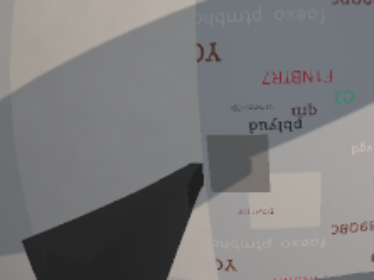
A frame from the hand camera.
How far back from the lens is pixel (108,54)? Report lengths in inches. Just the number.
9.1
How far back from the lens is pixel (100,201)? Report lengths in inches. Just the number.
10.7
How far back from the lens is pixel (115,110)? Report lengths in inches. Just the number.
9.5
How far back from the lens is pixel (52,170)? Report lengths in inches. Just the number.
11.1
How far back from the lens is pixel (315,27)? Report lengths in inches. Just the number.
7.0
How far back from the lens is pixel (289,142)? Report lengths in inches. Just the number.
8.1
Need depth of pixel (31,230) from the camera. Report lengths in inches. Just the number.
12.8
